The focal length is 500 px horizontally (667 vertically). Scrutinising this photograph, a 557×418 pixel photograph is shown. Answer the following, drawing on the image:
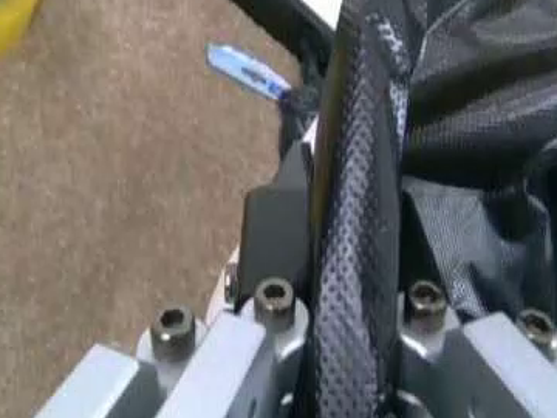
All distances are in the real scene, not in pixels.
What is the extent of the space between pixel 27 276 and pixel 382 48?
0.340 meters

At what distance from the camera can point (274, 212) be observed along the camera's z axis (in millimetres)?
116

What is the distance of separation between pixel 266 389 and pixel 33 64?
382mm

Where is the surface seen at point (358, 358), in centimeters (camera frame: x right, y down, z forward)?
(1.4, 1.9, 8.7)

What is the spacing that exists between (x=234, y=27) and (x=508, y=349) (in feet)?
1.566

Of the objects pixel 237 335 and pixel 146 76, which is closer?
pixel 237 335

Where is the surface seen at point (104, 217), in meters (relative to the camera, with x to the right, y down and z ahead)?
(-0.141, 0.005, 0.408)

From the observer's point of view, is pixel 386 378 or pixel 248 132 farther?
pixel 248 132

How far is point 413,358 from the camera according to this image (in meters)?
0.090

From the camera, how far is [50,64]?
0.403 metres

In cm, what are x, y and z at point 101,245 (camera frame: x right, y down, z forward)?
(-14.2, 2.2, 40.2)

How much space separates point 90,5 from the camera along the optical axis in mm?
433

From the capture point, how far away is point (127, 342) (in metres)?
0.400

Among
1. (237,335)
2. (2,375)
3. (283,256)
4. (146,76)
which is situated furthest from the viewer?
(146,76)

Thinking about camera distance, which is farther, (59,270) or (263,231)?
(59,270)

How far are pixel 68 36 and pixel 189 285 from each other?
0.190 metres

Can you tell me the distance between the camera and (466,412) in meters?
0.082

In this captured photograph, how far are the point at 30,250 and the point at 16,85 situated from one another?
98 mm

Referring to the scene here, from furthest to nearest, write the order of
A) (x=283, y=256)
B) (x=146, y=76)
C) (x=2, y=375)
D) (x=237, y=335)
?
(x=146, y=76)
(x=2, y=375)
(x=283, y=256)
(x=237, y=335)

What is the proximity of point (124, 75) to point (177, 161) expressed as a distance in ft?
0.242

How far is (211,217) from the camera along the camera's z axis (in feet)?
1.533

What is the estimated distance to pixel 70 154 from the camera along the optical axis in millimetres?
401

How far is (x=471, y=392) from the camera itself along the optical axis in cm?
8.0
